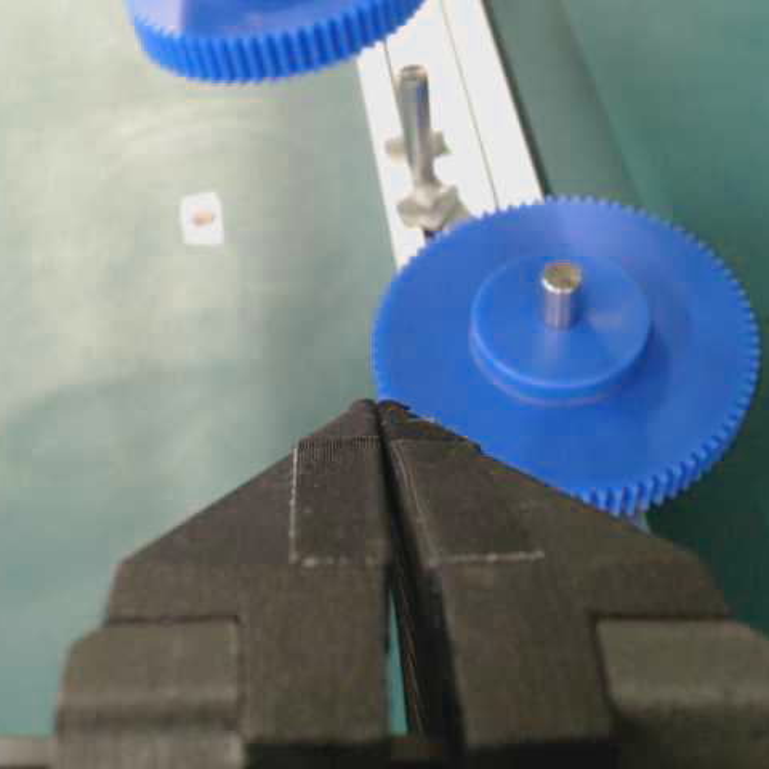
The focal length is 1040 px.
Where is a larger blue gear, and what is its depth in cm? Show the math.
Location: (619, 407)
Edges: (417, 258), (743, 421)
Apparent size = sqrt((743 - 417)^2 + (421 - 258)^2) = 364 px
Physical size: about 11.2 cm
Distance = focal length * physical size / apparent size = 1040 * 11.2 / 364 = 32.0 cm
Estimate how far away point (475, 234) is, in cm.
34.1
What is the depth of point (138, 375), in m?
0.38
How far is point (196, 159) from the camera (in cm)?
43.9
